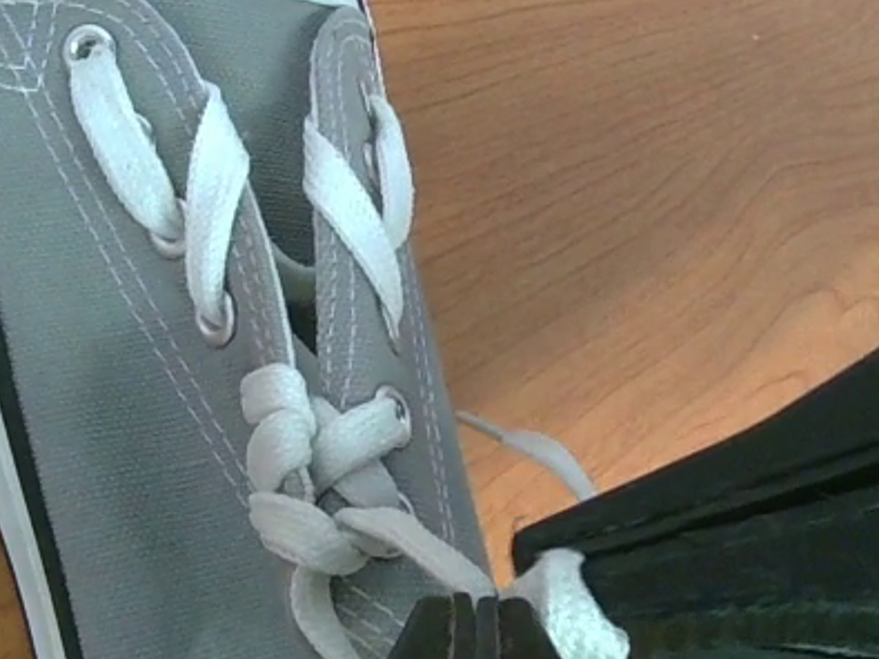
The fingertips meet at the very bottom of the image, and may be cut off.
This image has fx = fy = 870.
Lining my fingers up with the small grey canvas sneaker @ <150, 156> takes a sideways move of 5.3 centimeters to the left.
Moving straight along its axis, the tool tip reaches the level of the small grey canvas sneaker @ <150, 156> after 6.7 centimeters.
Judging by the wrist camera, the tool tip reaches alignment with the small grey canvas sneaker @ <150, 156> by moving up.
